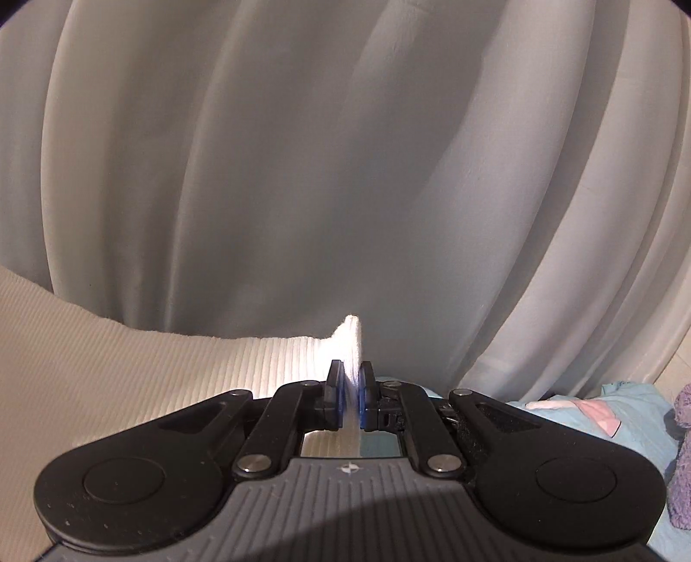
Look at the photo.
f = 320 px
is pixel (x=527, y=166) more distant from the lens than pixel (x=621, y=349)
Yes or no?
No.
How far does pixel (x=344, y=252) lie from the point of view of this shot?
Around 28 cm.
distance from camera to pixel (x=553, y=58)?
Around 18 cm.
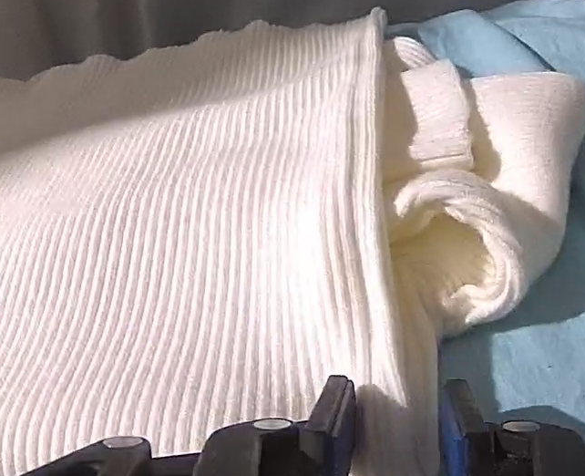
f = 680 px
is pixel (x=177, y=360) more distant from the lens than pixel (x=206, y=41)
Yes or no?
No.
How far does pixel (x=338, y=419) lie from the point of view of this shot?
Around 11 cm.
distance from camera to pixel (x=412, y=355)?
Around 15 cm.
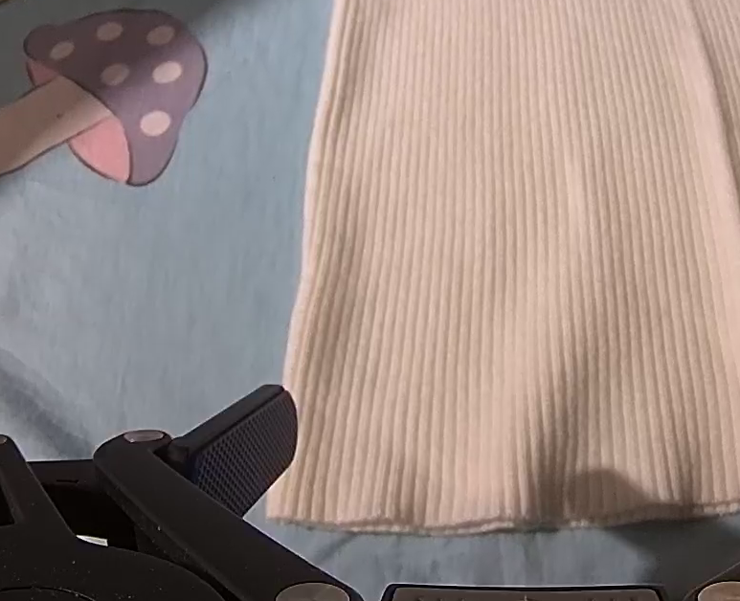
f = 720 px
is pixel (x=206, y=11) more distant from the lens than pixel (x=344, y=157)
Yes or no?
Yes.
How far does pixel (x=49, y=70) lie from the point of view of this shot?
Around 36 cm.
distance from camera to pixel (x=213, y=357)?
Around 26 cm.
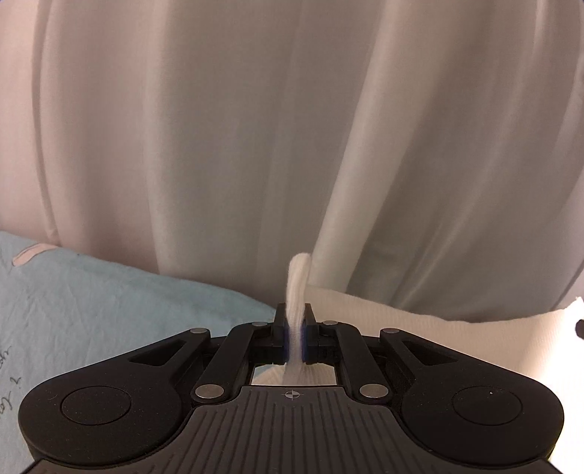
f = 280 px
is pixel (x=397, y=124) more distant from the lens than pixel (x=417, y=261)
Yes or no?
No.
How far does pixel (x=522, y=298) lie from the point of view of this shot?
Around 33 cm.
distance from camera to pixel (x=247, y=199)?
Around 28 cm.
